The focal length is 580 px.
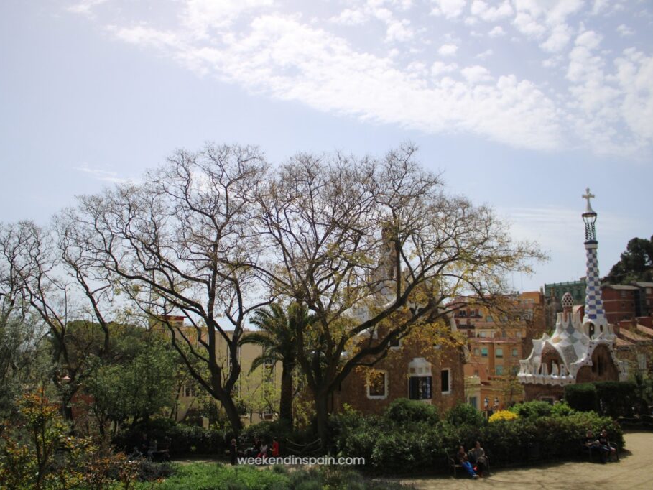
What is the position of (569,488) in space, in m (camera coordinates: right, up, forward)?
(6.53, -6.55, 15.84)

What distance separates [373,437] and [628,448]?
10663 millimetres

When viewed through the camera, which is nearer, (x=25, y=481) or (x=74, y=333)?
(x=25, y=481)

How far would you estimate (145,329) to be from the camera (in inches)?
1202

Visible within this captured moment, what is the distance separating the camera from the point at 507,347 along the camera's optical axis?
62.5 m

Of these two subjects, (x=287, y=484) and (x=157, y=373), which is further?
(x=157, y=373)

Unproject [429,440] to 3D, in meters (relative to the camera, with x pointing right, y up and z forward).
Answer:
(3.16, -6.01, 18.06)

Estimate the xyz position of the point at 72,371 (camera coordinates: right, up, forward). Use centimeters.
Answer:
(-1204, -597, 2752)

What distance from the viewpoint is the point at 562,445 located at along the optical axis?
20.0 metres

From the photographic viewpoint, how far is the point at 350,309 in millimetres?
22406

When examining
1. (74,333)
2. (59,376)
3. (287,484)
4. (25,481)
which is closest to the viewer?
(25,481)

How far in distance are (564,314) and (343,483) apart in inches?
1024

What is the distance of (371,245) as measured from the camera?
1980 cm

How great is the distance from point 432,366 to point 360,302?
10624 mm

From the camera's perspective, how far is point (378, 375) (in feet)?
94.2

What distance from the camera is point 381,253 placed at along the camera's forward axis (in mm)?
20248

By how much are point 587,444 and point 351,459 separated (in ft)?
26.7

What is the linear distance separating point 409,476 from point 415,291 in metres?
6.90

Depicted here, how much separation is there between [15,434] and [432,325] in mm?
14100

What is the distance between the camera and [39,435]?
11087mm

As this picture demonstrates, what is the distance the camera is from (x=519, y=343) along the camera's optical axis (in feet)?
198

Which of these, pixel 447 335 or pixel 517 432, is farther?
pixel 447 335

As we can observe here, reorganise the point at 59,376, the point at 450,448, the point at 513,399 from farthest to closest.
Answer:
1. the point at 513,399
2. the point at 59,376
3. the point at 450,448
